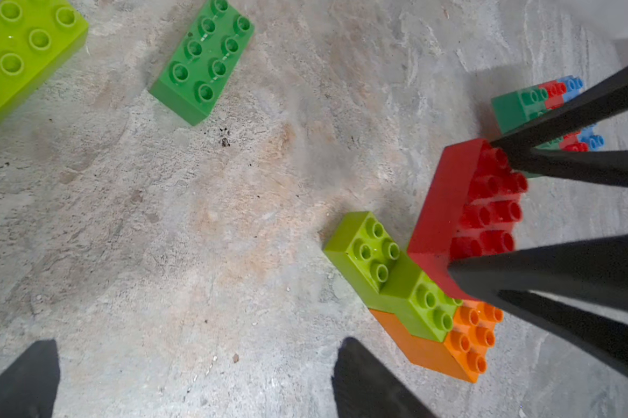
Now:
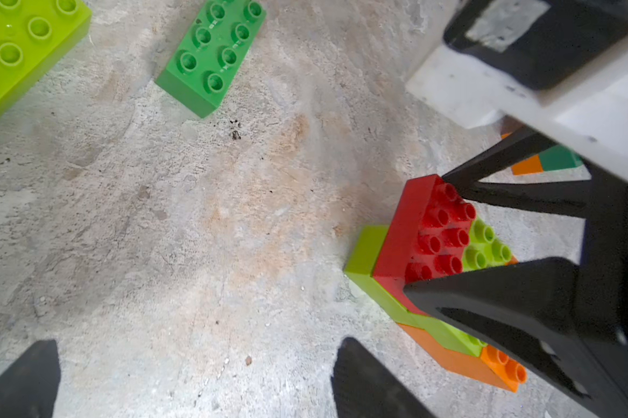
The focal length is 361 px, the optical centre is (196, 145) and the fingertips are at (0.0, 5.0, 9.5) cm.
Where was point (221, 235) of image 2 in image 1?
[210, 238]
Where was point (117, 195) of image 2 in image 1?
[111, 199]
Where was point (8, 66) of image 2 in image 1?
[10, 75]
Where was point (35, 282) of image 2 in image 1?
[32, 281]
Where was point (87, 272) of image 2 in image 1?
[82, 272]
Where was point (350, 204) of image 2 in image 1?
[333, 210]
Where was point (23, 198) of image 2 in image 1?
[22, 201]
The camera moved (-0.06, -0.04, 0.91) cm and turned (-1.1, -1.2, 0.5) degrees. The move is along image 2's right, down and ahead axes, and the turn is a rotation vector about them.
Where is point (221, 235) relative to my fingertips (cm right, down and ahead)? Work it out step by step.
Same point in image 1: (210, 238)
Lens distortion: small
With the camera's turn undone = (210, 238) rotated by (1.1, 1.2, -0.5) degrees = (218, 231)
Disparity in y = 231 - 235 = -4 px, too small to triangulate
Depth by eye ~ 18.0 cm
Right of the camera ~ 1.2 cm
Down from the camera ~ 4.2 cm
From the fingertips = (right, down, depth) - fingertips = (1.2, 4.2, 18.0) - (0.0, 5.0, 9.5) = (1.2, -0.8, 8.5) cm
Would closing now pinch that exact spot? no
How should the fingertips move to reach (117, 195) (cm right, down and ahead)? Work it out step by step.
Same point in image 1: (111, 199)
Lens distortion: small
With the camera's turn undone = (111, 199) rotated by (1.1, 1.2, -0.5) degrees = (120, 192)
Disparity in x = 120 - 117 = 3 px, too small to triangulate
Depth by eye ~ 16.5 cm
Right of the camera = (x - centre x) * depth / focal length = (117 - 196) * 16.5 / 361 = -3.6 cm
Down from the camera = (y - centre y) * depth / focal length = (195 - 145) * 16.5 / 361 = 2.3 cm
From the fingertips = (right, down, depth) - fingertips = (-3.6, 2.3, 16.5) - (0.0, 5.0, 9.5) = (-3.6, -2.7, 7.0) cm
Would closing now pinch that exact spot? no
